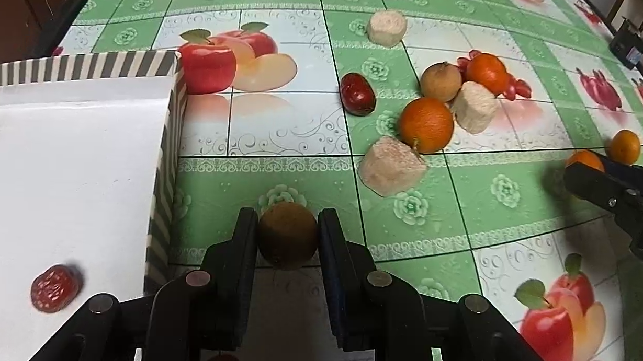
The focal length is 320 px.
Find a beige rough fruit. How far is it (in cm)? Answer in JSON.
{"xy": [442, 78], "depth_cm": 18.3}
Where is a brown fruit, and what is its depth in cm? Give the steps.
Location: (288, 231)
Edges: (287, 201), (287, 269)
Span in the image = 269 - 201 = 68 px
True span ~ 2.6 cm
Depth = focal length * true span / span in the image = 320 * 2.6 / 68 = 12.2 cm
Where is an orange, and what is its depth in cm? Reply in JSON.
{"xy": [425, 125], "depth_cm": 15.8}
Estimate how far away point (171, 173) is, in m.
0.150
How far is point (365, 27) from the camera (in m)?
0.244
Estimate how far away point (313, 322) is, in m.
0.126
